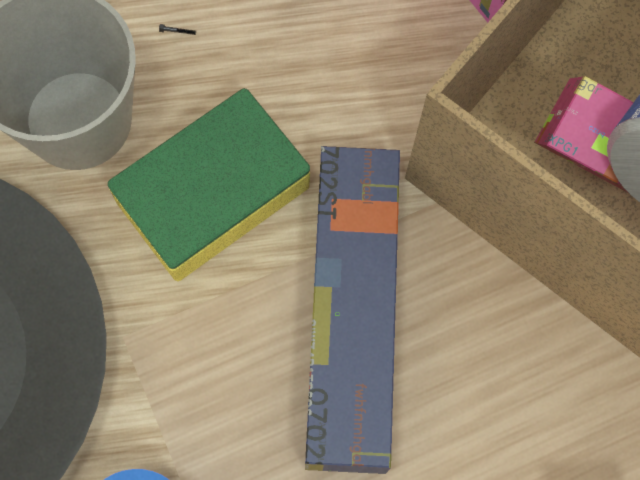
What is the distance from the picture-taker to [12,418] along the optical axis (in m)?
0.601

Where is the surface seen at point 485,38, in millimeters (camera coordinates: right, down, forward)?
(81, -99, 544)

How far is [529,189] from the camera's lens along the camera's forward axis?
1.779 ft

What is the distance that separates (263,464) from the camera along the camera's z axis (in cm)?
60.1

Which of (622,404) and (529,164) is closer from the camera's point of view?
(529,164)

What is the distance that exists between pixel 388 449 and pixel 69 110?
27.4 centimetres

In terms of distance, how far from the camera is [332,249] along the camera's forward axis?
597 millimetres

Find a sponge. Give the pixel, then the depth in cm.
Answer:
[210,183], 61.2 cm

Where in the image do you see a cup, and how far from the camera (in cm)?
(66,79), 66.1 cm

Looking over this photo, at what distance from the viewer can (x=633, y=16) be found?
68.0cm

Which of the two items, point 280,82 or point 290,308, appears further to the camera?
point 280,82

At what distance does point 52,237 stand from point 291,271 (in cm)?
13.5

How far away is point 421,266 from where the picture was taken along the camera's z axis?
0.635 meters

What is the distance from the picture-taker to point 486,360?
0.620 meters

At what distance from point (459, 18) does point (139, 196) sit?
0.228 metres

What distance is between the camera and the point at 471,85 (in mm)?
599

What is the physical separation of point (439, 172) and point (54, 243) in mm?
216

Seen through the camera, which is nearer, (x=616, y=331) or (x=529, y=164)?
(x=529, y=164)

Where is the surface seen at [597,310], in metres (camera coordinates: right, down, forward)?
(0.152, 0.039, 0.608)
